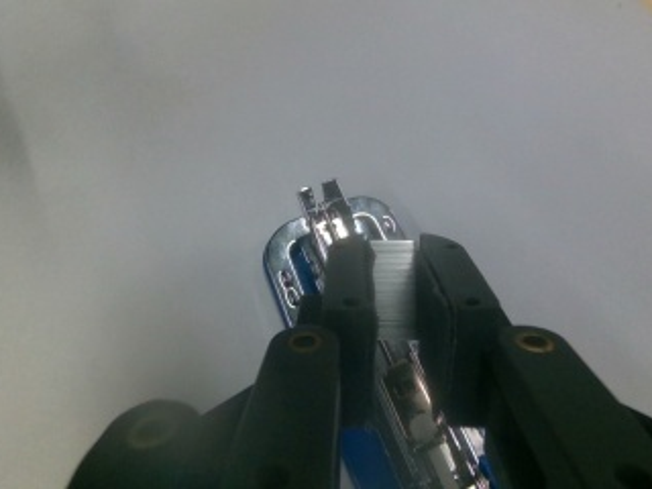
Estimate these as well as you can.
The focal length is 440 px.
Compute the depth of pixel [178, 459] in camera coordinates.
approximately 5.5cm
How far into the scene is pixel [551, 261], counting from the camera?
approximately 17.3cm
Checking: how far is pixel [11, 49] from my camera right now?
approximately 25.7cm
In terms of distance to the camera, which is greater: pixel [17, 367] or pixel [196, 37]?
pixel [196, 37]
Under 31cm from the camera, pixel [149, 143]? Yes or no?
yes
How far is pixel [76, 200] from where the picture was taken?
approximately 20.9cm
